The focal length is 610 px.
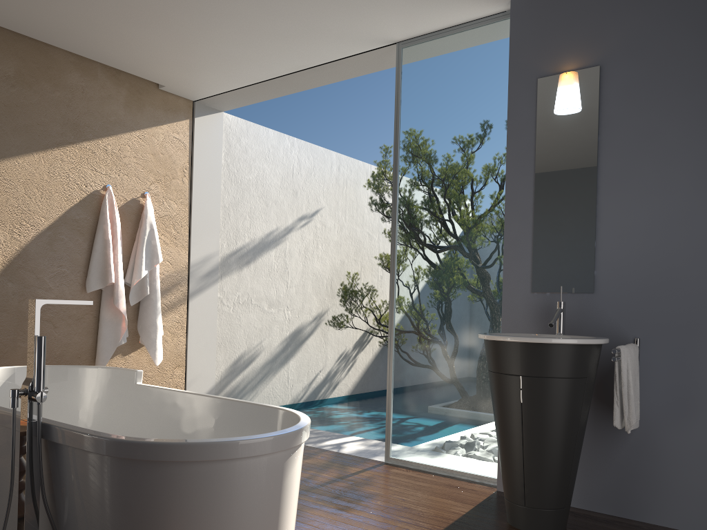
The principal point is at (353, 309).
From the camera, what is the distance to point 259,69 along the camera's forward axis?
16.1 feet

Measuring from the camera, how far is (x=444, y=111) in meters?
4.13

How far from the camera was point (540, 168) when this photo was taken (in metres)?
3.59

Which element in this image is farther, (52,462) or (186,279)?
(186,279)

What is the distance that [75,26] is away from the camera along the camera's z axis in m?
4.25

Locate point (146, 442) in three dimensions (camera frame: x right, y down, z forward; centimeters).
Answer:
(-67, 43, 196)

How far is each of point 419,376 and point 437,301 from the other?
536mm

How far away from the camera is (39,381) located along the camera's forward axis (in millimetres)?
2174

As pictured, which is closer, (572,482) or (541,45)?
(572,482)

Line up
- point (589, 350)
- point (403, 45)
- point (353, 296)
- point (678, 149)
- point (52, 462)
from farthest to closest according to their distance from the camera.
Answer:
1. point (353, 296)
2. point (403, 45)
3. point (678, 149)
4. point (589, 350)
5. point (52, 462)

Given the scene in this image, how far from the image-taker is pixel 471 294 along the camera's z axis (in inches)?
157

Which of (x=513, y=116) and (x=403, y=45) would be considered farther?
(x=403, y=45)

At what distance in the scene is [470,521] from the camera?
3168 mm

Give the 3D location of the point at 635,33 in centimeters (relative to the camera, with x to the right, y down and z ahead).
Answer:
(152, -149, 330)

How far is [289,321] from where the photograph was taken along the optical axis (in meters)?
6.85

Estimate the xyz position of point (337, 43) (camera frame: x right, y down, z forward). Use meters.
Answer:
(-0.11, -1.92, 4.41)

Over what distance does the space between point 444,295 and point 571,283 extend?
894 mm

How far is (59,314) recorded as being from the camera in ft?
15.6

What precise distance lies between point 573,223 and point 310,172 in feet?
13.6

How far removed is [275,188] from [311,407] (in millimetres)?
2500

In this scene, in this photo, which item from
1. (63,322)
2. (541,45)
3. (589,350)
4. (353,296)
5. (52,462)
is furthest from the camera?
(353,296)

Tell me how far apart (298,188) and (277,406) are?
15.1 feet

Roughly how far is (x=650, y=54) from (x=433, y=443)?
104 inches
